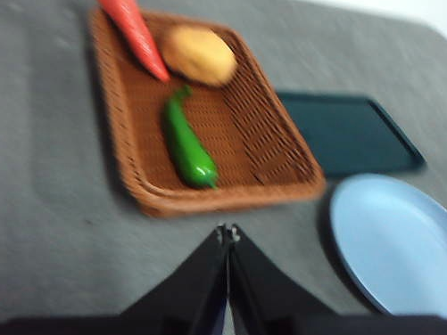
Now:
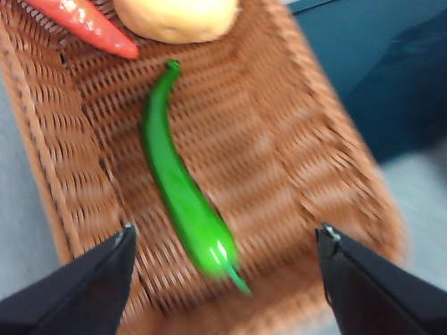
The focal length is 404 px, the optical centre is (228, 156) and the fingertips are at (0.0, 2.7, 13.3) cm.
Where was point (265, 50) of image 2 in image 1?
[249, 94]
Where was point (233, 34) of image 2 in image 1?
[229, 88]
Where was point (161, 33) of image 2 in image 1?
[188, 68]
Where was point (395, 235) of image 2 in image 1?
[316, 180]
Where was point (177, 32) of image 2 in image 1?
[197, 70]
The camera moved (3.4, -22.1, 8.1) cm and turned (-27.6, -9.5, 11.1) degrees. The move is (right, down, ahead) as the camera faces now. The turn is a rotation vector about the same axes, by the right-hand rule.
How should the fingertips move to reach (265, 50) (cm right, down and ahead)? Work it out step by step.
Match in image 1: (249, 94)
Lens distortion: small
Without the rotation = (249, 94) rotated by (27.6, 9.5, -11.1) degrees = (293, -156)
Disparity in y = -156 − 50 = -206 px
Pixels from centre = -156 − 156 = -312 px
Depth = (focal length × move down − pixels from centre × move ahead) ÷ disparity = (404 × (-22.1) − (-312) × 8.1) ÷ (-206) = (-8928.4 − (-2527.2)) ÷ (-206) = -6401.2 ÷ (-206) = 31.1 cm
Right of the camera = (x − centre x) × depth ÷ focal length = (265 − 228) × 31.1 ÷ 404 = 2.8 cm
Down from the camera = (y − centre y) × depth ÷ focal length = (50 − 156) × 31.1 ÷ 404 = -8.2 cm
Offset = (right, down, depth) − fingertips = (2.8, -8.2, 31.1) − (0.0, 2.7, 13.3) = (2.8, -10.9, 17.8) cm
Between the fingers? no
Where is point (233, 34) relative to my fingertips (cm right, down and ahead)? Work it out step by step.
Match in image 1: (229, 88)
Lens distortion: small
Without the rotation = (229, 88) rotated by (27.6, 9.5, -11.1) degrees = (267, -158)
Disparity in y = -158 − 34 = -192 px
Pixels from centre = -158 − 156 = -314 px
Depth = (focal length × move down − pixels from centre × move ahead) ÷ disparity = (404 × (-22.1) − (-314) × 8.1) ÷ (-192) = (-8928.4 − (-2543.4)) ÷ (-192) = -6385 ÷ (-192) = 33.3 cm
Right of the camera = (x − centre x) × depth ÷ focal length = (233 − 228) × 33.3 ÷ 404 = 0.4 cm
Down from the camera = (y − centre y) × depth ÷ focal length = (34 − 156) × 33.3 ÷ 404 = -10.1 cm
Offset = (right, down, depth) − fingertips = (0.4, -10.1, 33.3) − (0.0, 2.7, 13.3) = (0.4, -12.8, 20.0) cm
Between the fingers? no
